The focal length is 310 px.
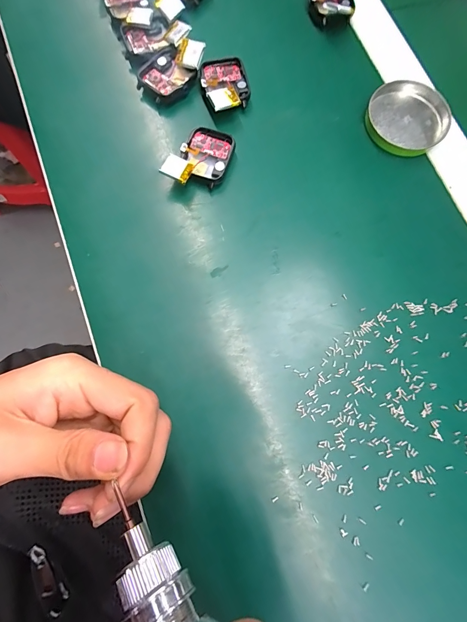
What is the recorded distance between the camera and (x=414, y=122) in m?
0.266

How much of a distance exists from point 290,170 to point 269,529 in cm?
26.3

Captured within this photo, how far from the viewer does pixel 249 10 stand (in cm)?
28.5

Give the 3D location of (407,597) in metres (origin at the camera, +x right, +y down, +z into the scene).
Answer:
(0.107, 0.176, 0.191)

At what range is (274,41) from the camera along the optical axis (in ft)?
0.933

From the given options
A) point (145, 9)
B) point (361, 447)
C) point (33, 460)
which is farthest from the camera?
point (145, 9)

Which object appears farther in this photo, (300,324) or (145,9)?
(145,9)

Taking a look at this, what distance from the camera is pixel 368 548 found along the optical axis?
7.66 inches

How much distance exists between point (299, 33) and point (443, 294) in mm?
270

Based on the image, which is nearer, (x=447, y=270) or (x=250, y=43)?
(x=447, y=270)

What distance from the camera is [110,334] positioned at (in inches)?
8.67

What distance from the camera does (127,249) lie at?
9.39 inches

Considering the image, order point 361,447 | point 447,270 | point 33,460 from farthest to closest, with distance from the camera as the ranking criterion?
point 447,270 → point 361,447 → point 33,460

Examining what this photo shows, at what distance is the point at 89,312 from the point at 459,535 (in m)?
0.289

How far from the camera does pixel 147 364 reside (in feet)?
0.712

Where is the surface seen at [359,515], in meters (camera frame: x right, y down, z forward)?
(0.080, 0.131, 0.198)

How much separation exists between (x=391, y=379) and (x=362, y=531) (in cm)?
9.8

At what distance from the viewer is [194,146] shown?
0.246 metres

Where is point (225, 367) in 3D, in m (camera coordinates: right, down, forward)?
(-0.006, 0.040, 0.219)

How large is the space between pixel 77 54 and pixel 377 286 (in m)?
0.328

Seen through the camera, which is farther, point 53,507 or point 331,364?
point 53,507

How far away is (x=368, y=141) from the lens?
26.4 centimetres

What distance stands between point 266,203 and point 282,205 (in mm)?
13
